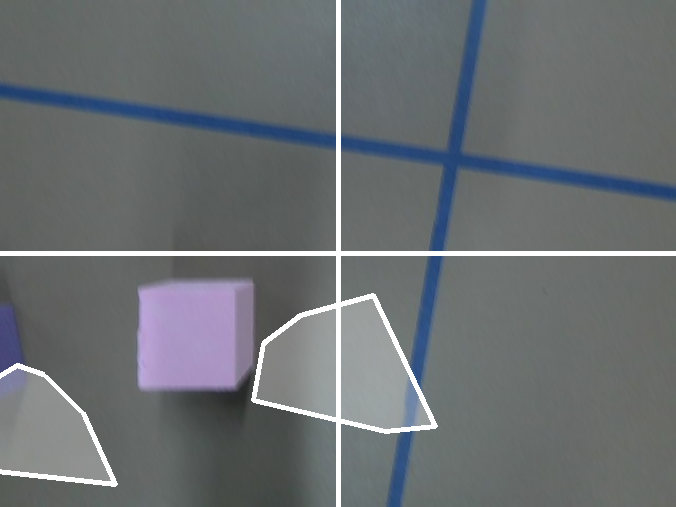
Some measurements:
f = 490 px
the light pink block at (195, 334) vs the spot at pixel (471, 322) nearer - the light pink block at (195, 334)
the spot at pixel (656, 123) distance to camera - 35.1 cm
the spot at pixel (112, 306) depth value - 36.3 cm
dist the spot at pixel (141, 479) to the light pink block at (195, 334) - 15.6 cm
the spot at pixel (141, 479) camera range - 36.9 cm
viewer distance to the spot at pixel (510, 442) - 36.3 cm
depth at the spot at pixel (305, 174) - 35.6 cm
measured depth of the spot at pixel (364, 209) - 35.7 cm
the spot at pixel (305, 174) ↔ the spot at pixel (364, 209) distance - 5.1 cm
